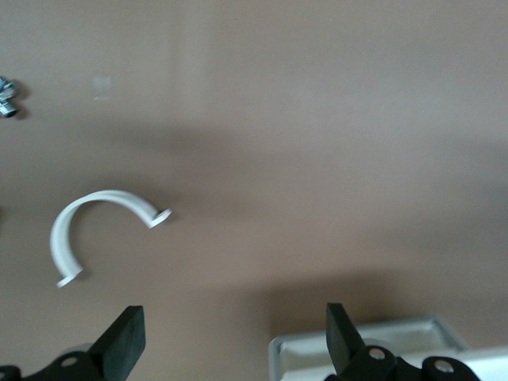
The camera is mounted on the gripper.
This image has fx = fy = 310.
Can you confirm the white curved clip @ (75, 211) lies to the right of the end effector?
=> No
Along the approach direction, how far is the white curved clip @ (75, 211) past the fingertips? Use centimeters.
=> 28.9 cm
